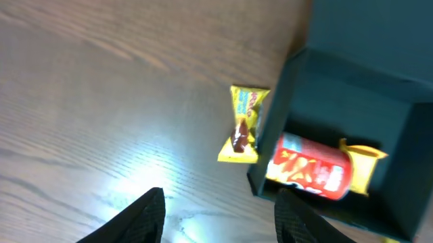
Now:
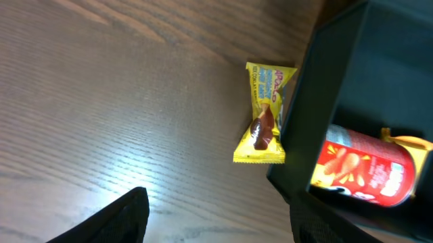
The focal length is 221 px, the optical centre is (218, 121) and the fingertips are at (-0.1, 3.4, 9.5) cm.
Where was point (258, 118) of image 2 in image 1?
[235, 128]
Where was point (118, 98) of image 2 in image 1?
[137, 111]
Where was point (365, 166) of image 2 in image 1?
[312, 167]
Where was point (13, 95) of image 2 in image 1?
[67, 108]
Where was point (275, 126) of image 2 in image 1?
[250, 135]
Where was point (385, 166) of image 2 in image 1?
[328, 168]
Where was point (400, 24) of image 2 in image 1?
[338, 62]
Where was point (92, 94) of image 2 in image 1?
[118, 108]
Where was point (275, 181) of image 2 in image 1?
[250, 177]
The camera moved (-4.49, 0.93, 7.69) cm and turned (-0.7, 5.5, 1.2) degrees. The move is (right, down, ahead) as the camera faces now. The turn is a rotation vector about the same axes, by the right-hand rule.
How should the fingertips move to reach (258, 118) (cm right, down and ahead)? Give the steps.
Same point in image 1: (235, 128)
Lens distortion: small
With the camera's turn undone = (235, 128) rotated by (0.7, -5.5, -1.2) degrees = (214, 125)
Disparity in x = 214 - 258 = -44 px
Pixels from centre = 214 - 218 = -4 px
Depth = (focal length * move right - pixels from centre * move ahead) / disparity = (221 * (-4.49) - (-4) * 7.69) / (-44) = (-992.29 - (-30.76)) / (-44) = -961.53 / (-44) = 21.9 cm
Right of the camera = (x - centre x) * depth / focal length = (258 - 218) * 21.9 / 221 = 4.0 cm
Down from the camera = (y - centre y) * depth / focal length = (118 - 121) * 21.9 / 221 = -0.3 cm
Offset = (right, down, depth) - fingertips = (4.0, -0.3, 21.9) - (-0.1, 3.4, 9.5) = (4.1, -3.7, 12.4) cm
Between the fingers? no
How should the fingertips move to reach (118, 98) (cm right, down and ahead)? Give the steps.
Same point in image 1: (137, 111)
Lens distortion: small
With the camera's turn undone = (137, 111) rotated by (0.7, -5.5, -1.2) degrees = (112, 110)
Disparity in y = 110 - 98 = 12 px
Pixels from centre = 110 - 121 = -11 px
Depth = (focal length * move down - pixels from centre * move ahead) / disparity = (221 * 0.93 - (-11) * 7.69) / 12 = (205.53 - (-84.59)) / 12 = 290.12 / 12 = 24.2 cm
Right of the camera = (x - centre x) * depth / focal length = (118 - 218) * 24.2 / 221 = -11.0 cm
Down from the camera = (y - centre y) * depth / focal length = (98 - 121) * 24.2 / 221 = -2.5 cm
Offset = (right, down, depth) - fingertips = (-11.0, -2.5, 24.2) - (-0.1, 3.4, 9.5) = (-10.9, -5.9, 14.7) cm
Between the fingers? no
